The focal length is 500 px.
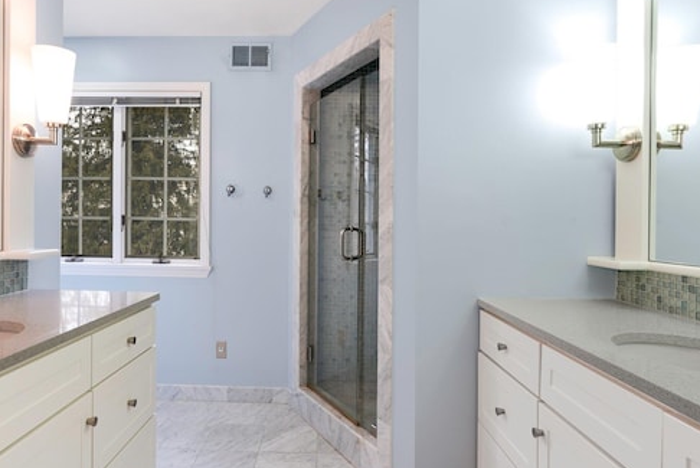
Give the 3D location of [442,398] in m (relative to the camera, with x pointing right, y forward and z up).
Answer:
(0.35, 1.94, -0.63)

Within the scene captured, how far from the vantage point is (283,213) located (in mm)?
3109

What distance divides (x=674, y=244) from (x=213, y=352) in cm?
249

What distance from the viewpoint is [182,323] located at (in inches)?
122

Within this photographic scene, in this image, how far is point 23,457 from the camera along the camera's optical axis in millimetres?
1046

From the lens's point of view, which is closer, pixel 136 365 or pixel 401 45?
pixel 136 365

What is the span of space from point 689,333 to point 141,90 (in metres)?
3.02

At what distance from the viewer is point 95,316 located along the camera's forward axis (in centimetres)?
140

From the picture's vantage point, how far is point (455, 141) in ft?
6.33

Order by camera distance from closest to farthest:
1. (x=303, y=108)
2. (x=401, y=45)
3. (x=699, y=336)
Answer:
(x=699, y=336) < (x=401, y=45) < (x=303, y=108)

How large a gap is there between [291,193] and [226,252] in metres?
0.56

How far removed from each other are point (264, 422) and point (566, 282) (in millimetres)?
1819

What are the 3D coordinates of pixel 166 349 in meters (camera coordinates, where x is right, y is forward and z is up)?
(-1.18, 3.10, -0.74)

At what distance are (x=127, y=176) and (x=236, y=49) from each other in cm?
106

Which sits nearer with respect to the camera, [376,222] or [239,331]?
[376,222]

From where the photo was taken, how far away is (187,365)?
123 inches

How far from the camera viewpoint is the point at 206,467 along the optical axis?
228cm

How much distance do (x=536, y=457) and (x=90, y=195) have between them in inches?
114

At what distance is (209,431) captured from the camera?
2.67 meters

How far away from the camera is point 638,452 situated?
1.04 m

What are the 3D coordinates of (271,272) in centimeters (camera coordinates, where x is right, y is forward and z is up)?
(-50, 312, -25)

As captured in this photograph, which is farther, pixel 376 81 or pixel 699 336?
pixel 376 81

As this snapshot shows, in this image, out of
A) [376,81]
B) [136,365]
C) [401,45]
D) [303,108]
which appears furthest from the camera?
[303,108]
